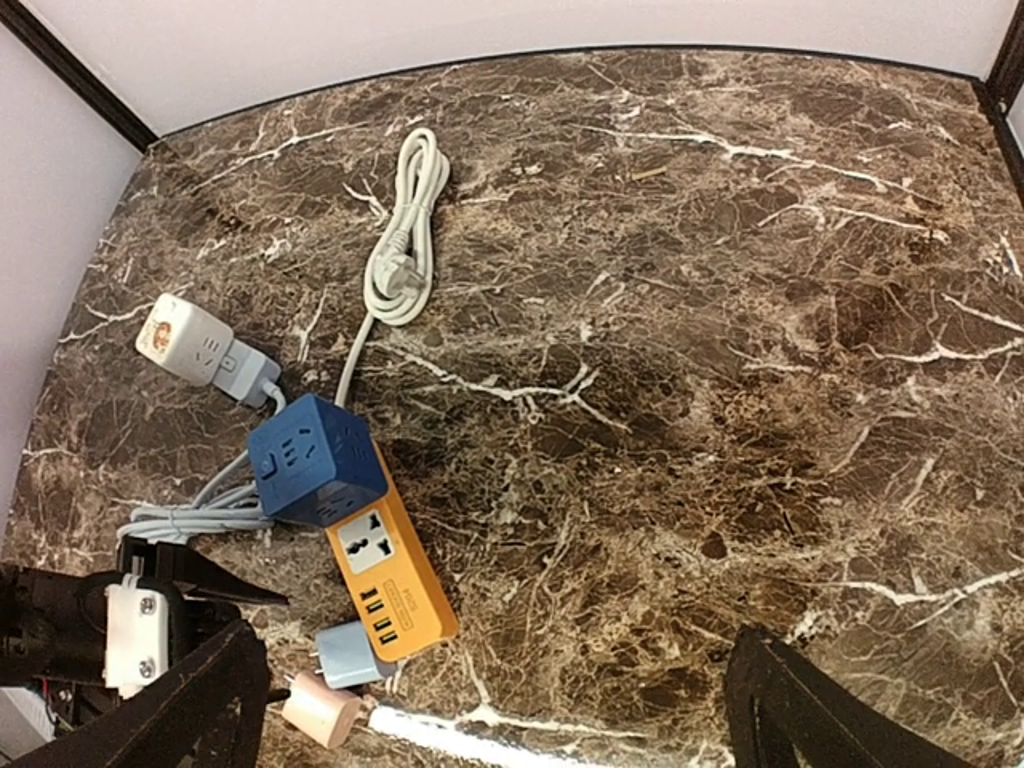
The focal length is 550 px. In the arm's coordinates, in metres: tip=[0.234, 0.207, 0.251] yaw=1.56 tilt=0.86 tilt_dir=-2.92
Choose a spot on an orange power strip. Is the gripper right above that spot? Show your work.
Orange power strip: at (407, 615)
Going straight down, the gripper lands at: (605, 614)
Offset right in the picture ~ -0.117 m
Offset up in the picture ~ 0.001 m
Picture right, in the arm's axes = (cos(yaw), sin(yaw)) = (cos(1.56), sin(1.56)) = (0.011, 1.000)
Picture up, in the arm's axes = (-sin(yaw), cos(yaw)) = (-1.000, 0.011)
Move = offset right * picture right + offset up * picture up = -0.117 * (0.011, 1.000) + 0.001 * (-1.000, 0.011) = (-0.002, -0.117) m
Goal = tip + move = (0.234, 0.207) + (-0.002, -0.117) = (0.232, 0.090) m
Length of the move = sqrt((-0.002)**2 + (-0.117)**2) = 0.117 m
Lined up (within 0.02 m)? 0.117 >= 0.02, so no
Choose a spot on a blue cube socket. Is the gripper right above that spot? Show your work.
Blue cube socket: at (317, 471)
Going straight down, the gripper lands at: (605, 614)
Offset right in the picture ~ -0.147 m
Offset up in the picture ~ 0.079 m
Picture right, in the arm's axes = (cos(yaw), sin(yaw)) = (cos(1.56), sin(1.56)) = (0.011, 1.000)
Picture up, in the arm's axes = (-sin(yaw), cos(yaw)) = (-1.000, 0.011)
Move = offset right * picture right + offset up * picture up = -0.147 * (0.011, 1.000) + 0.079 * (-1.000, 0.011) = (-0.081, -0.146) m
Goal = tip + move = (0.234, 0.207) + (-0.081, -0.146) = (0.153, 0.061) m
Length of the move = sqrt((-0.081)**2 + (-0.146)**2) = 0.167 m
Lined up (within 0.02 m)? 0.167 >= 0.02, so no
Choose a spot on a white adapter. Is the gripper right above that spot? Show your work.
White adapter: at (183, 336)
Going straight down, the gripper lands at: (605, 614)
Offset right in the picture ~ -0.303 m
Offset up in the picture ~ 0.194 m
Picture right, in the arm's axes = (cos(yaw), sin(yaw)) = (cos(1.56), sin(1.56)) = (0.011, 1.000)
Picture up, in the arm's axes = (-sin(yaw), cos(yaw)) = (-1.000, 0.011)
Move = offset right * picture right + offset up * picture up = -0.303 * (0.011, 1.000) + 0.194 * (-1.000, 0.011) = (-0.197, -0.301) m
Goal = tip + move = (0.234, 0.207) + (-0.197, -0.301) = (0.037, -0.094) m
Length of the move = sqrt((-0.197)**2 + (-0.301)**2) = 0.360 m
Lined up (within 0.02 m)? 0.360 >= 0.02, so no
